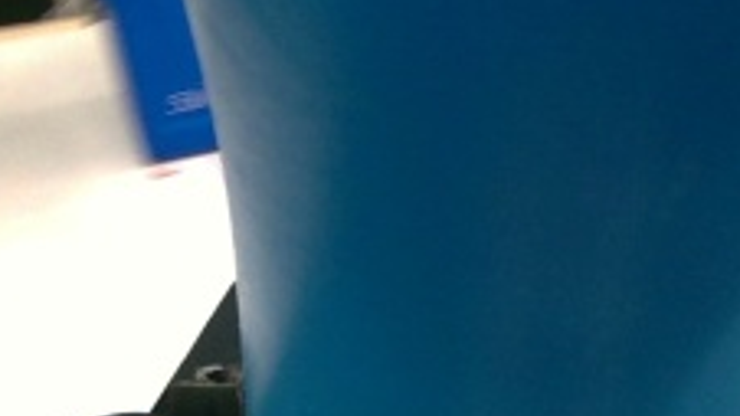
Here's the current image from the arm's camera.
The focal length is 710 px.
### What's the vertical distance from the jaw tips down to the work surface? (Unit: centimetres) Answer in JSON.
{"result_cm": 10.6}

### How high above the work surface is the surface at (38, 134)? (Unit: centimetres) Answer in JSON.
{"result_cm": 0.0}

